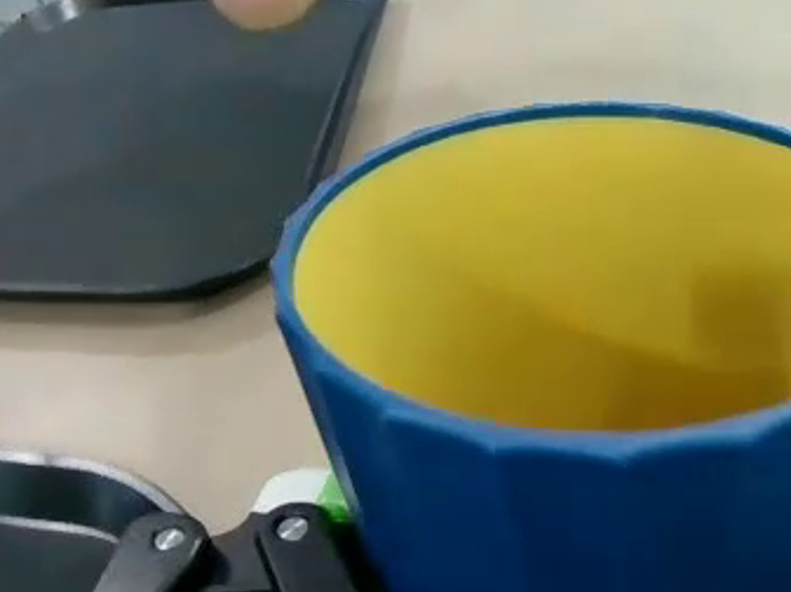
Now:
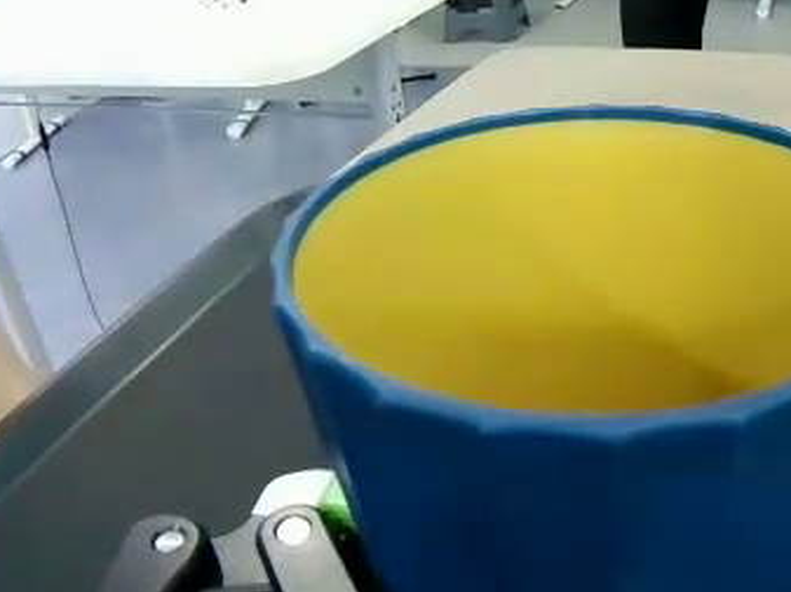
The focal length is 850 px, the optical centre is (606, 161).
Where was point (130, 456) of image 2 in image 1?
out of view
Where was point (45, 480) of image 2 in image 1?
out of view
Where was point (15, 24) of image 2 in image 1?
out of view
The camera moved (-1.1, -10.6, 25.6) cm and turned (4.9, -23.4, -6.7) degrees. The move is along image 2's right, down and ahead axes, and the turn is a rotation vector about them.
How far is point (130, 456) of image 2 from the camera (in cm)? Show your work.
In image 1: out of view, so can't triangulate
Estimated depth: about 22.3 cm
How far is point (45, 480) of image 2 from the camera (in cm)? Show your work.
In image 1: out of view, so can't triangulate
Estimated depth: about 21.0 cm
